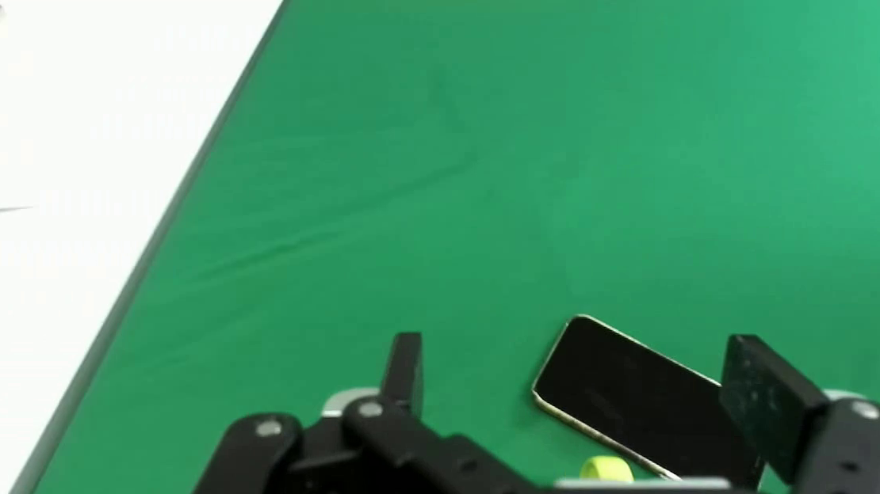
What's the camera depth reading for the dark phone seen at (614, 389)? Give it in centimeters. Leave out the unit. 38.2
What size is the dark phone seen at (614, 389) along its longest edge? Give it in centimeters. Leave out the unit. 14.7
